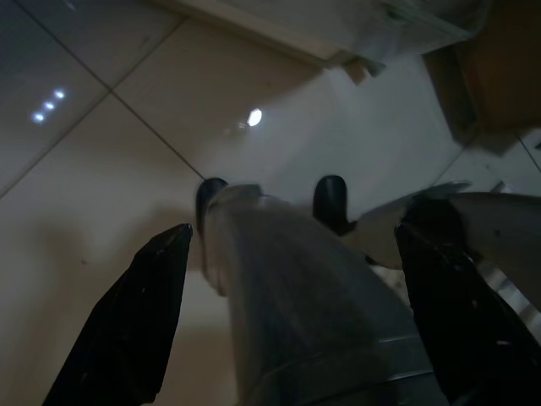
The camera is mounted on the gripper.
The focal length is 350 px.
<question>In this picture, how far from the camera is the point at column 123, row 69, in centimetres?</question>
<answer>55.1 centimeters.</answer>
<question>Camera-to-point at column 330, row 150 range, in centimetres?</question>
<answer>65.5 centimeters.</answer>
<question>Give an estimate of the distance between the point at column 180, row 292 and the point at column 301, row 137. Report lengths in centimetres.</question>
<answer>55.5 centimeters.</answer>
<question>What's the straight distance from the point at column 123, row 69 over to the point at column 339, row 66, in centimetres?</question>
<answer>37.7 centimeters.</answer>
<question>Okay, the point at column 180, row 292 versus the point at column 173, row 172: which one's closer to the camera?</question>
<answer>The point at column 180, row 292.</answer>
